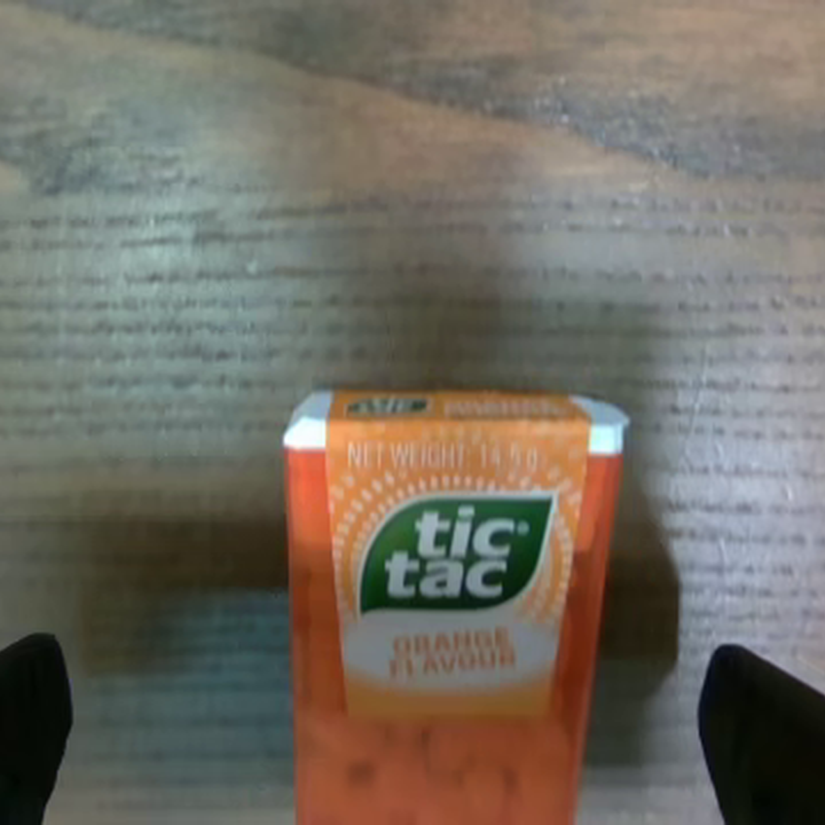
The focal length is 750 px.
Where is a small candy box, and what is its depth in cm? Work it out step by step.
Position in the image: (454, 484)
Edges: (292, 608), (599, 608)
Size in pixels = 599 − 292 = 307 px
True size ≈ 3.7 cm
Distance from the camera = focal length × true size ÷ size in pixels = 750 × 3.7 ÷ 307 = 9.0 cm
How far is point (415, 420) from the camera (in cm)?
8.3
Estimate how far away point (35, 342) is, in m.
0.09
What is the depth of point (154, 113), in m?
0.09
